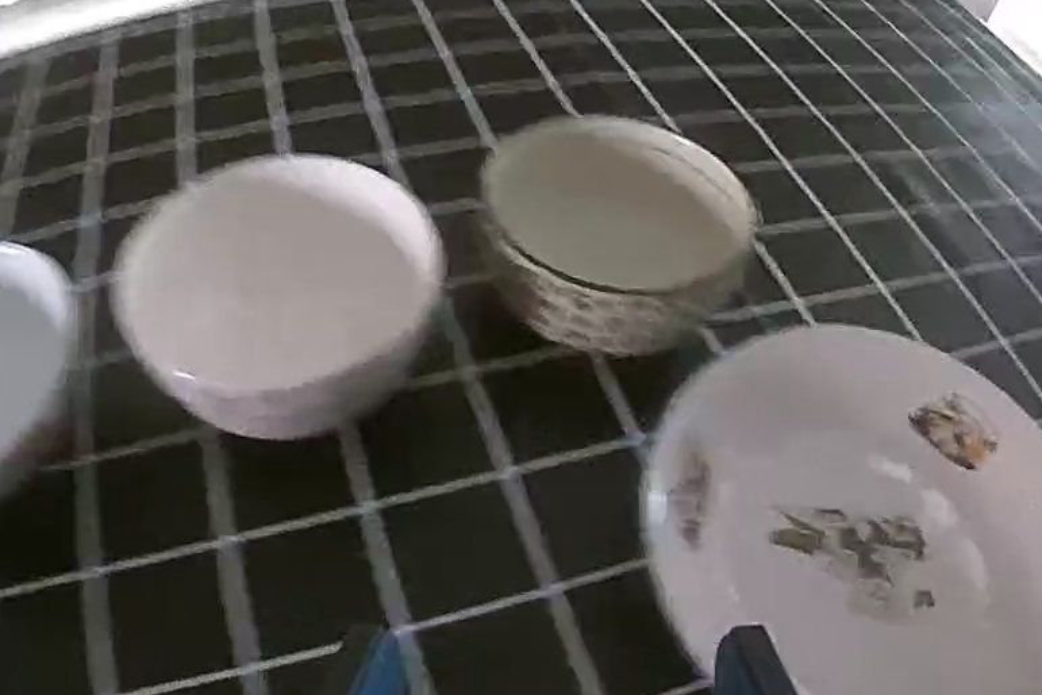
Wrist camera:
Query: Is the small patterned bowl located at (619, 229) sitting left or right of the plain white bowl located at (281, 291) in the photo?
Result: right
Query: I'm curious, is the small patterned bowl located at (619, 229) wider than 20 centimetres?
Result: no
